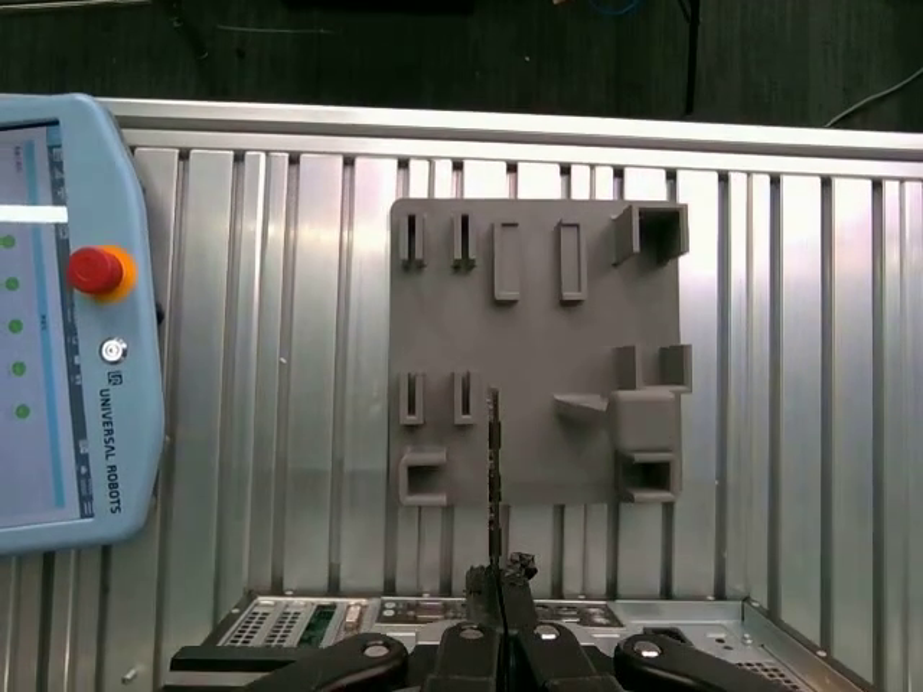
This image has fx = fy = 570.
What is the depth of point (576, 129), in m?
0.419
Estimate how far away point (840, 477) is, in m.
0.417
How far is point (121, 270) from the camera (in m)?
0.358
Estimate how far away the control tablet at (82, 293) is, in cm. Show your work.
True size ≈ 29.0 cm
Opposite edges: (82, 95), (82, 545)
Size in the image = 545 - 95 = 450 px
Depth = focal length * true size / size in the image = 570 * 29.0 / 450 = 36.7 cm
